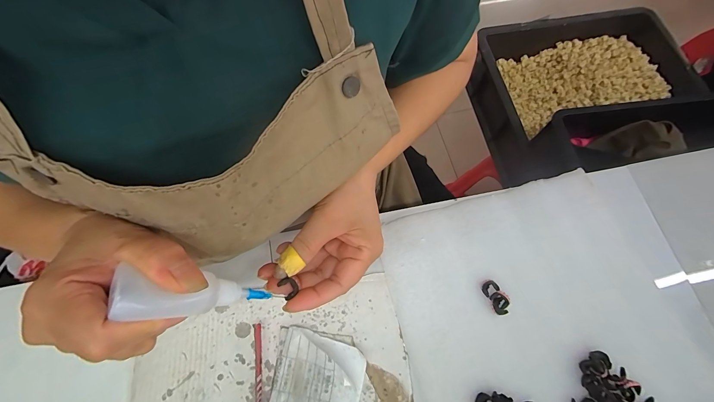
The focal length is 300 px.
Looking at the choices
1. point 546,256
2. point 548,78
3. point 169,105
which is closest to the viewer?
point 169,105

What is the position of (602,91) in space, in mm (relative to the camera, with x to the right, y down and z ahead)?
(554, -246, 682)

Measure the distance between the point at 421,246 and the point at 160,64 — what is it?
24.9 centimetres

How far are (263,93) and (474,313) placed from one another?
0.26 meters

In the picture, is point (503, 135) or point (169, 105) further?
point (503, 135)

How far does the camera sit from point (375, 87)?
20.0cm

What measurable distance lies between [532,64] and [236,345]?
32.70 inches

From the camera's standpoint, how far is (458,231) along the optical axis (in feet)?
1.01

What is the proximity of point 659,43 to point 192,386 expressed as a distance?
1.02 meters

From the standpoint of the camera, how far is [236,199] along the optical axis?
6.72 inches

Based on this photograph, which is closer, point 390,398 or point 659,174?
point 390,398

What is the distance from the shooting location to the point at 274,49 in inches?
6.78

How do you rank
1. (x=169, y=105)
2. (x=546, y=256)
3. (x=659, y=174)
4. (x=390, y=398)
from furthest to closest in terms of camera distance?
(x=659, y=174) → (x=546, y=256) → (x=390, y=398) → (x=169, y=105)

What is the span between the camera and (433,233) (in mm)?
306

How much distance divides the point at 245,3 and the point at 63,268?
16.7cm

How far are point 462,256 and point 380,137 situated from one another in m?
0.15

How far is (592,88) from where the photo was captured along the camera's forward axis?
687 millimetres

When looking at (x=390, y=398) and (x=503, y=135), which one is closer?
(x=390, y=398)

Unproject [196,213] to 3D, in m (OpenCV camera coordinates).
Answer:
(-0.092, 0.007, 0.173)

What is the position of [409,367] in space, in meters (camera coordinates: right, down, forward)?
(0.047, 0.148, 0.269)

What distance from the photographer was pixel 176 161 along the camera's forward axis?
185mm

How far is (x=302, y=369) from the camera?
25.8cm

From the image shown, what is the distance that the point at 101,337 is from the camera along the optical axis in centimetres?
14.0
